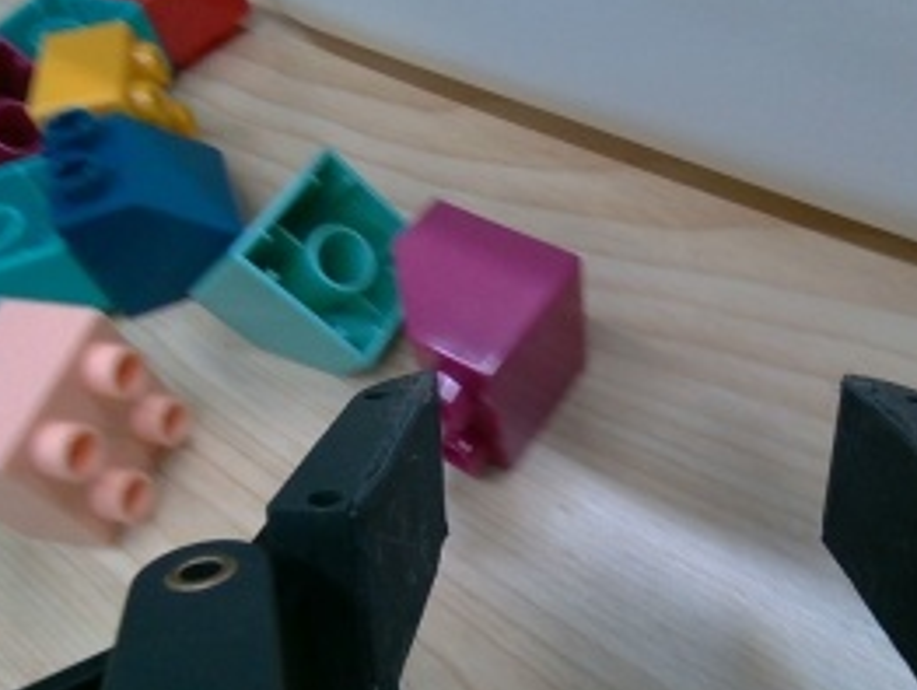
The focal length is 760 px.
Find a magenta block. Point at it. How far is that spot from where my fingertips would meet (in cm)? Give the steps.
Where the fingertips would meet: pixel (635, 450), depth ≈ 11.2 cm
Magenta block: pixel (488, 281), depth ≈ 12.9 cm
Forward = object depth - fingertip depth = 12.9 - 11.2 = 1.7 cm
Right of the fingertips ≈ -2.4 cm
Down from the fingertips ≈ -2.7 cm
Distance = √(forward² + right² + down²) = √(1.7² + (-2.4)² + (-2.7)²) = 4.0 cm
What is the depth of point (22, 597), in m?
0.135
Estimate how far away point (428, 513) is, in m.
0.093
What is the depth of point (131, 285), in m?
0.162
